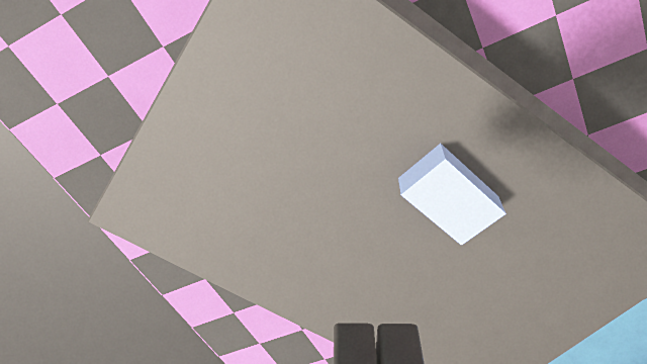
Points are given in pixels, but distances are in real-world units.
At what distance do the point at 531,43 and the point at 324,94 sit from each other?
0.300 feet

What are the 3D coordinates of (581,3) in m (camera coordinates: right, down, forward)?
(0.100, -0.069, 0.202)

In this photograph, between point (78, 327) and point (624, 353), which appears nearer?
point (78, 327)

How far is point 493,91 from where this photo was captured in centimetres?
18.2

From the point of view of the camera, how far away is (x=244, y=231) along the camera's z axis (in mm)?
220

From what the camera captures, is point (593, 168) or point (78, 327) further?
point (78, 327)

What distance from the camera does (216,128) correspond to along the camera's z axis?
0.194 metres

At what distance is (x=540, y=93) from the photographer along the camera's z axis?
0.223m

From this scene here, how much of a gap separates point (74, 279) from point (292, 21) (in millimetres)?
211

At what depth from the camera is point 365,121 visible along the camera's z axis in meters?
0.190

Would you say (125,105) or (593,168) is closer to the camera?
(593,168)

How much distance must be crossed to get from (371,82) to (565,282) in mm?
129

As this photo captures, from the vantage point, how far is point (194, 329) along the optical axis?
0.313 metres

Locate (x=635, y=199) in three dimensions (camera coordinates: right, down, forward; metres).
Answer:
(0.122, 0.007, 0.204)

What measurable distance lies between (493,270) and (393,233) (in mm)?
49

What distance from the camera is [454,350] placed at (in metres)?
0.256

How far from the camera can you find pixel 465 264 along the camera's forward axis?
226mm
